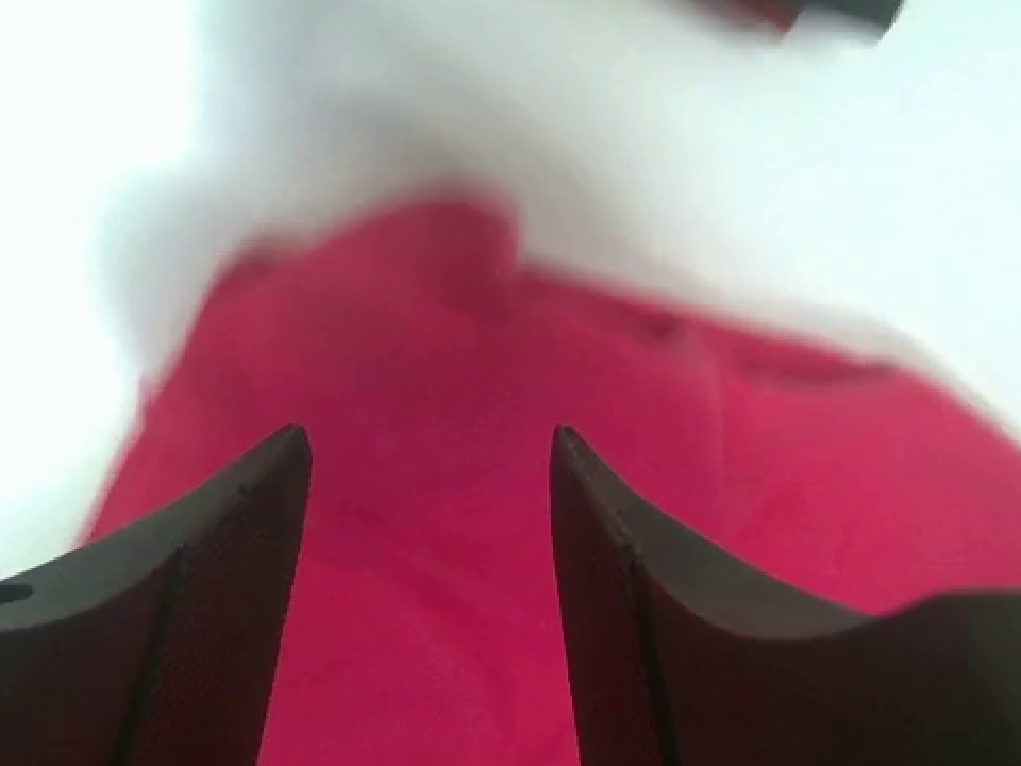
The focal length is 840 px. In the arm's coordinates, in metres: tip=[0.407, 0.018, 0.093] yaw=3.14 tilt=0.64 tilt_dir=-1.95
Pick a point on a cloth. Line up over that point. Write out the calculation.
Cloth: pixel (430, 358)
Going straight down, the gripper lands at: (360, 330)
Error right in the picture ≈ 0.019 m
Error up in the picture ≈ -0.009 m
Picture right, in the arm's axes = (cos(yaw), sin(yaw)) = (cos(3.14), sin(3.14)) = (-1.000, 0.002)
Picture up, in the arm's axes = (-sin(yaw), cos(yaw)) = (-0.002, -1.000)
Move = error right × picture right + error up × picture up = 0.019 × (-1.000, 0.002) + (-0.009) × (-0.002, -1.000) = (-0.019, 0.009) m
Goal = tip + move = (0.407, 0.018) + (-0.019, 0.009) = (0.388, 0.027) m
Distance to move = √((-0.019)² + 0.009²) = 0.021 m
Lined up before the move (within 0.02 m)? 0.021 ≥ 0.02, so no
